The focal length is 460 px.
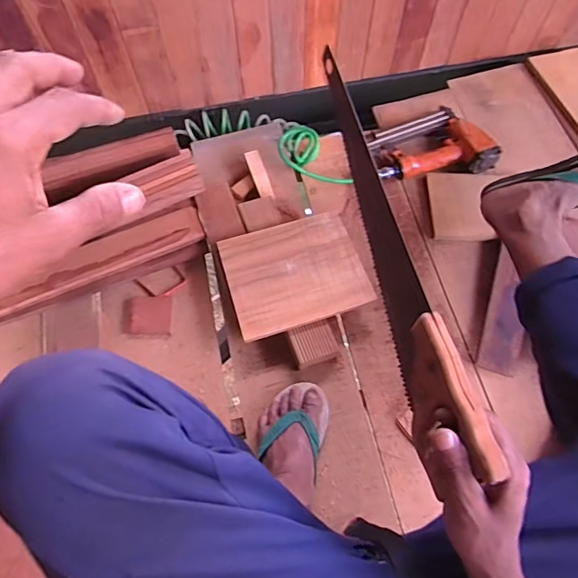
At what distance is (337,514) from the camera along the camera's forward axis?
0.677 meters

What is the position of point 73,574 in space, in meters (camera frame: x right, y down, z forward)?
(-0.146, 0.194, 0.315)

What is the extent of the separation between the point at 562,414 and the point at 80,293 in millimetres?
765

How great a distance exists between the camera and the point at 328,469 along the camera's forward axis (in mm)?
699

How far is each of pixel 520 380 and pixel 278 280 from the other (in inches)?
16.12

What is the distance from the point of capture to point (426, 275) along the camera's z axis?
0.837 m

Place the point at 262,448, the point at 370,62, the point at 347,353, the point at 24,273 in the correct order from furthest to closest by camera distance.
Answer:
the point at 370,62, the point at 347,353, the point at 262,448, the point at 24,273

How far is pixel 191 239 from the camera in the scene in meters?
0.818

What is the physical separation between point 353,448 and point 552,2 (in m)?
0.901

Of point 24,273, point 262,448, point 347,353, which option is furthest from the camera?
point 347,353

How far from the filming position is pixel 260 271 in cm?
78.3

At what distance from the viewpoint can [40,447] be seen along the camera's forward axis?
29.9cm

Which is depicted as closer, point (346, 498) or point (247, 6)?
point (346, 498)

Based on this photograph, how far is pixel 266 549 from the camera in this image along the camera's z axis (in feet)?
1.249

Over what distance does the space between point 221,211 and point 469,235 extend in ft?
1.455

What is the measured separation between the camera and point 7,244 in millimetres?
218

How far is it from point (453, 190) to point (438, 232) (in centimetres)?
8.3

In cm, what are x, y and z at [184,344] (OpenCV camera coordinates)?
(-17.6, 9.4, 77.8)

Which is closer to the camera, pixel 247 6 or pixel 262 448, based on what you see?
pixel 262 448

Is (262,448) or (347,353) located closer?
(262,448)

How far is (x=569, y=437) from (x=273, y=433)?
0.385 meters

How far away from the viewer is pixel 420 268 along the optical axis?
0.844 m

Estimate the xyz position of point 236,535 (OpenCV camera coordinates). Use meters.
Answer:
(-0.042, 0.196, 0.368)
